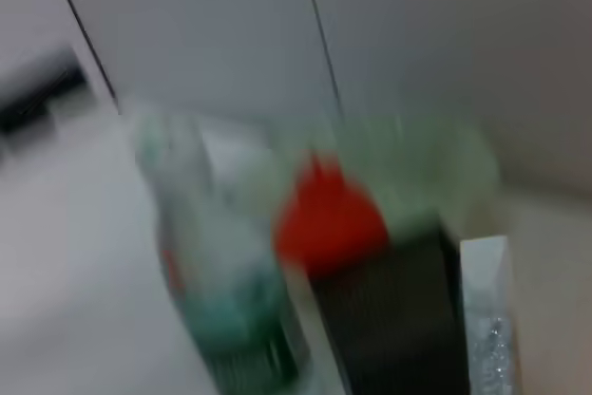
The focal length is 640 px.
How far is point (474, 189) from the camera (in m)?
0.482
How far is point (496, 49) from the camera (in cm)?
47.7
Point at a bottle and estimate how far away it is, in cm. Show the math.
Location: (224, 278)
Edge pixels: (164, 274), (270, 239)
Size in pixels = √((270 − 164)² + (274 − 239)²) = 112 px
Real size ≈ 5.6 cm
Depth = focal length × real size / size in pixels = 640 × 5.6 / 112 = 32.0 cm
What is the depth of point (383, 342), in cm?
26.3
